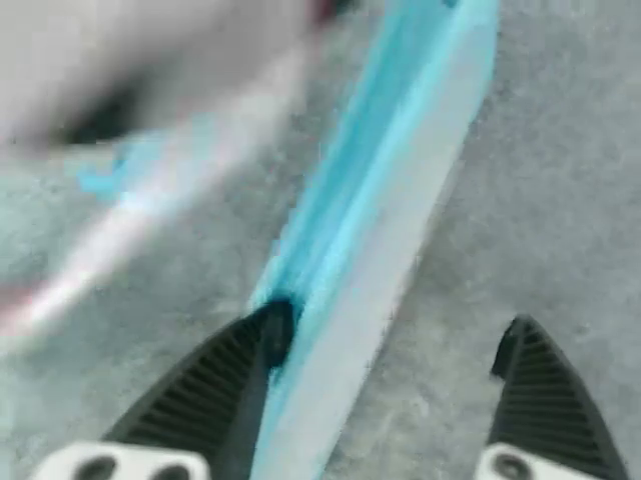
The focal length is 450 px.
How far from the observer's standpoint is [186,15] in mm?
197

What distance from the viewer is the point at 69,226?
207 millimetres

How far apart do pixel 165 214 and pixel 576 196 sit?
0.20 m

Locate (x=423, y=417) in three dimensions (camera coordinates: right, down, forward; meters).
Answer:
(0.048, 0.092, 0.235)

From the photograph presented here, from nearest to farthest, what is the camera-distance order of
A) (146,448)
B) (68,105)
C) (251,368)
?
(146,448) < (251,368) < (68,105)

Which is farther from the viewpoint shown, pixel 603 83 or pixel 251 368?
pixel 603 83

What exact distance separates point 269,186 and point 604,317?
0.18 meters

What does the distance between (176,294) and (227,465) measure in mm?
146

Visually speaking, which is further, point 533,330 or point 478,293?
point 478,293

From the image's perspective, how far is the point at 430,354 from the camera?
23.0 cm

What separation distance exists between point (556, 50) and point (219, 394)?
8.50 inches

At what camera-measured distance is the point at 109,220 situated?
8.17 inches

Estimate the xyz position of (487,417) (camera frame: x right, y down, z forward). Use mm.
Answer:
(82, 93, 238)

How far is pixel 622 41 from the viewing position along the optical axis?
21.7 cm

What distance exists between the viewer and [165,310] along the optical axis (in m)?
0.22

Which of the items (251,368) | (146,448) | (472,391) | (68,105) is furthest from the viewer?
(472,391)

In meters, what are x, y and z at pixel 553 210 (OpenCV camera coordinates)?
(0.110, -0.015, 0.225)

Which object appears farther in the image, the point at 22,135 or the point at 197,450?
the point at 22,135

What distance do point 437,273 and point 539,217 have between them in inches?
2.27

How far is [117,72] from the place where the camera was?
0.20m

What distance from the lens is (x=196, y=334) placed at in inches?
8.64

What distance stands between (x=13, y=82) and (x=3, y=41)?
0.69 inches

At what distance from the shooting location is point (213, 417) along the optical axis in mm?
87
